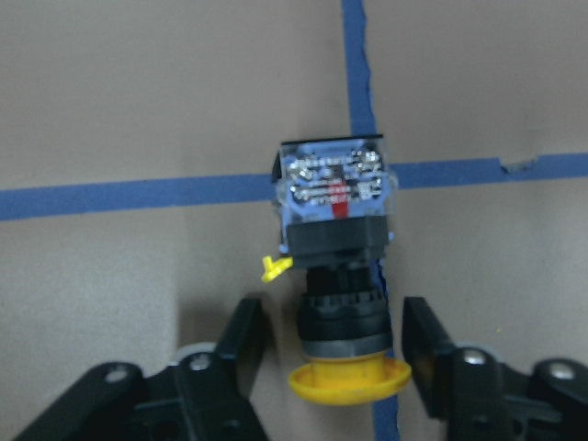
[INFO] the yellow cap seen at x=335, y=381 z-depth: 12.5cm.
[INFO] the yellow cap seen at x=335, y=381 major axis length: 3.5cm.
